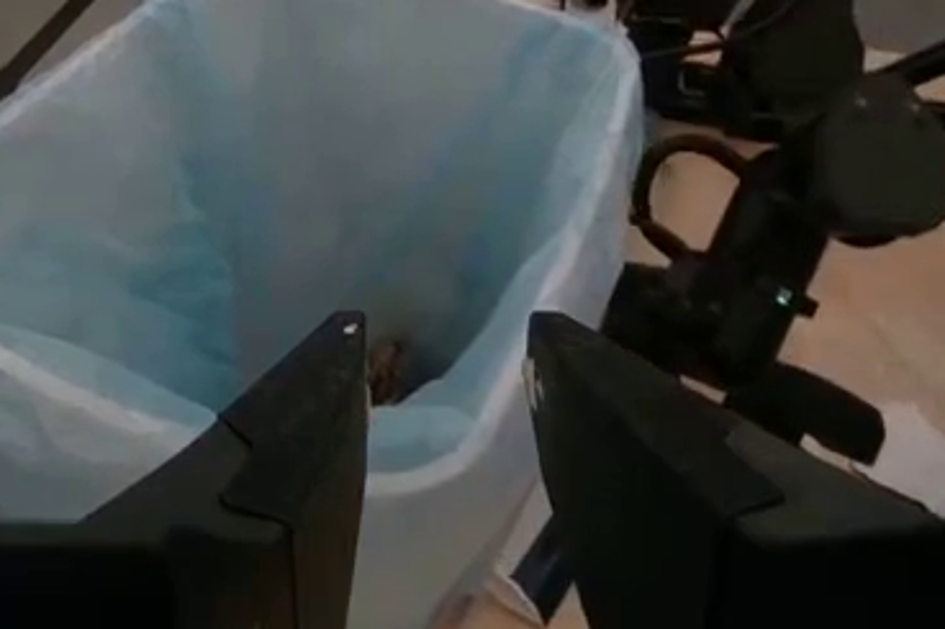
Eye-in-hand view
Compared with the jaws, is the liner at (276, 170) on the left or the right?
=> left
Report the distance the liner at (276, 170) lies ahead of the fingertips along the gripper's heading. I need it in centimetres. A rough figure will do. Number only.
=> 26
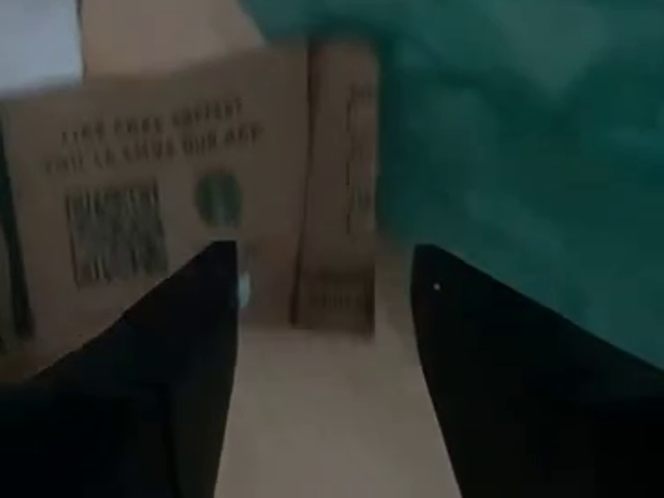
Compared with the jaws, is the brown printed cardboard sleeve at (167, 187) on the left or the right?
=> left
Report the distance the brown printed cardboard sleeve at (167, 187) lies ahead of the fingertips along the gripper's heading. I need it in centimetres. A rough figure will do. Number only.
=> 3
